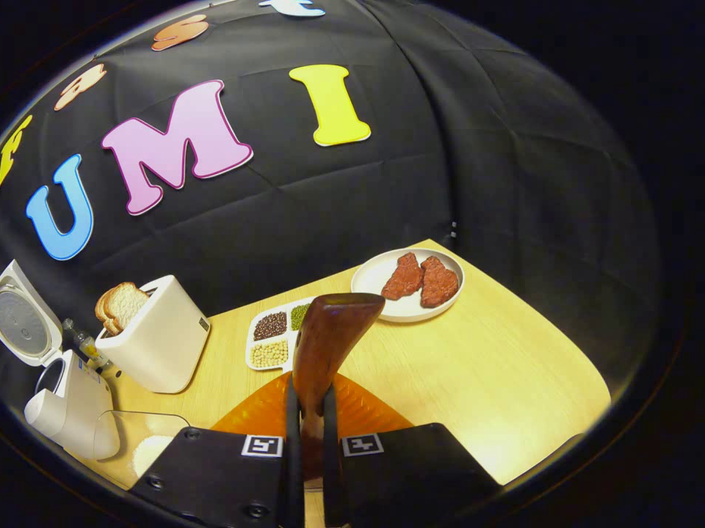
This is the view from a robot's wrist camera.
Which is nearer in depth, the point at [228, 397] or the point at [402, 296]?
The point at [228, 397].
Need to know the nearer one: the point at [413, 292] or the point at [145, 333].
The point at [145, 333].
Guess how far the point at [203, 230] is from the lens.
48.3 centimeters.
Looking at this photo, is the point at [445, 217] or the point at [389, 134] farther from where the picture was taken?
The point at [445, 217].
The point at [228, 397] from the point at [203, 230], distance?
43.1 centimeters.
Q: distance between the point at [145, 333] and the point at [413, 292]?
43.1 centimeters.
